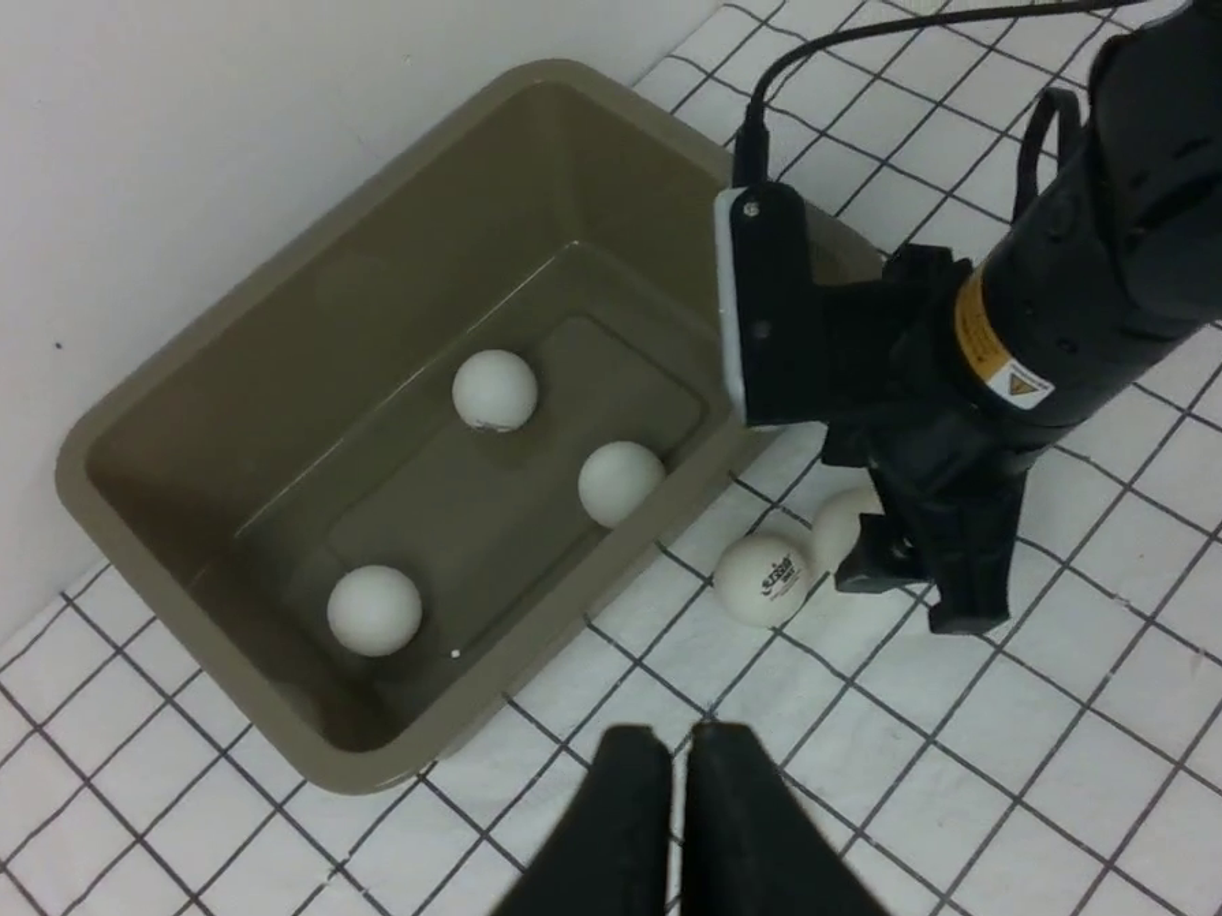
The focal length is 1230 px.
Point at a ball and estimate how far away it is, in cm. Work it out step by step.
Location: (377, 602)
Edge pixels: (342, 643), (408, 578)
Span in the image = √((408 - 342)² + (643 - 578)²) = 93 px
Real span ≈ 3.9 cm
Distance from the camera = focal length · real span / span in the image = 1230 · 3.9 / 93 = 51.6 cm
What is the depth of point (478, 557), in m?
0.562
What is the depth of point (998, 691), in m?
0.501
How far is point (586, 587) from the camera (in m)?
0.452
